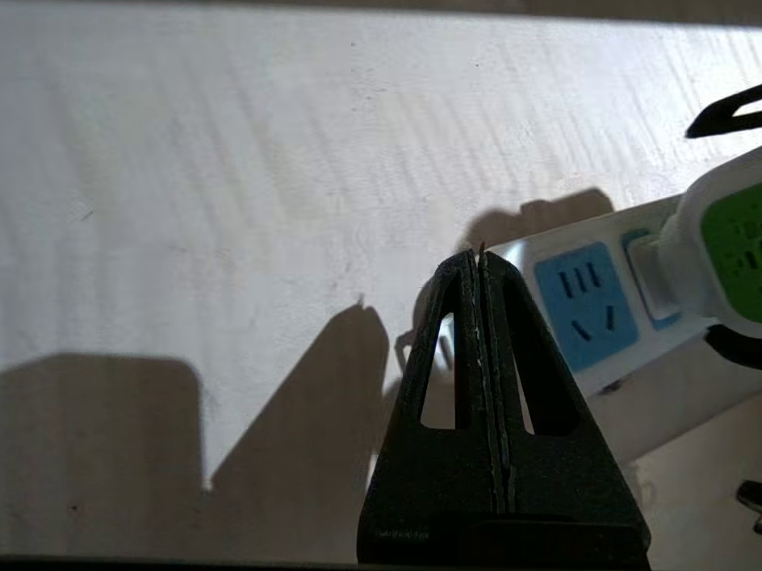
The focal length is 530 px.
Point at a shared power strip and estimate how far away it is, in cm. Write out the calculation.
Location: (613, 331)
Opposite edges: (583, 221), (627, 372)
Apparent size = sqrt((627 - 583)^2 + (372 - 221)^2) = 157 px
Actual size ≈ 4.9 cm
Distance from the camera = focal length * actual size / apparent size = 530 * 4.9 / 157 = 16.5 cm
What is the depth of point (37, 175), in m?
0.14
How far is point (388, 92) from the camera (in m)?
0.19
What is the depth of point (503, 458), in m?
0.08
